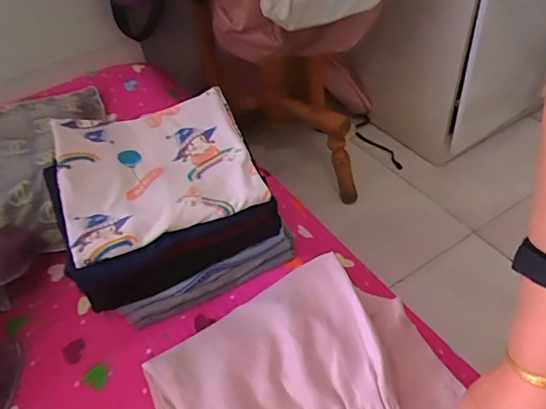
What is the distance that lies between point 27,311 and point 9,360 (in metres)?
0.078

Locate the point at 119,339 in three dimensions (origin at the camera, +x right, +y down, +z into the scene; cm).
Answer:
(-20.2, 17.8, 61.7)

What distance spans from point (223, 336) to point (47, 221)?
0.379 metres

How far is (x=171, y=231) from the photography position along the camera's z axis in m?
0.543

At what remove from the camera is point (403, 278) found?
111.2 cm

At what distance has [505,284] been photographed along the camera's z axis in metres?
1.188

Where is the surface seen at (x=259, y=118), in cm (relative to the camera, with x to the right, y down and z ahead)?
(-3.6, -23.6, 128.2)

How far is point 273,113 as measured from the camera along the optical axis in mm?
1264

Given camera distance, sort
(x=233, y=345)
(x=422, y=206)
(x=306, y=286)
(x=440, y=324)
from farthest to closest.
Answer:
(x=422, y=206), (x=440, y=324), (x=306, y=286), (x=233, y=345)

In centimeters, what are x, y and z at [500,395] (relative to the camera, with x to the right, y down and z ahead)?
(18.3, 15.4, 37.8)

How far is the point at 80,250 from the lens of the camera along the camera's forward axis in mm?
522

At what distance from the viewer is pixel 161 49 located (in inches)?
43.59

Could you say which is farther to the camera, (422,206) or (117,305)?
(422,206)

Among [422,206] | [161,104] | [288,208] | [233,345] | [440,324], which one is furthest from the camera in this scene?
[422,206]

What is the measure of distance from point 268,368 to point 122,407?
183 millimetres

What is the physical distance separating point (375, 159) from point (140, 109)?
727 millimetres

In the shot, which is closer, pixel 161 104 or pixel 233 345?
pixel 233 345

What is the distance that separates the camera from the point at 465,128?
48.70 inches

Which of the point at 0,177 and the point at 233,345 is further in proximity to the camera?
the point at 0,177

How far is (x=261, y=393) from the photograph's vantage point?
50.4cm

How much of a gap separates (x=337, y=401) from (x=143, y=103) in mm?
759

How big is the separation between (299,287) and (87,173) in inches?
11.91

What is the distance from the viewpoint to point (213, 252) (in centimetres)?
59.8
